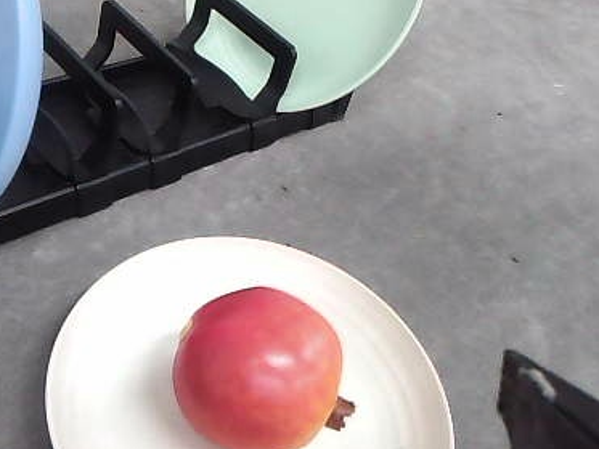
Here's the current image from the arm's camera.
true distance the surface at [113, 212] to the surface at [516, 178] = 32.9 cm.
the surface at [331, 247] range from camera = 49.3 cm.
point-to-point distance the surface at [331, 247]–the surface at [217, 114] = 13.9 cm.
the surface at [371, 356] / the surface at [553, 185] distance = 27.6 cm.
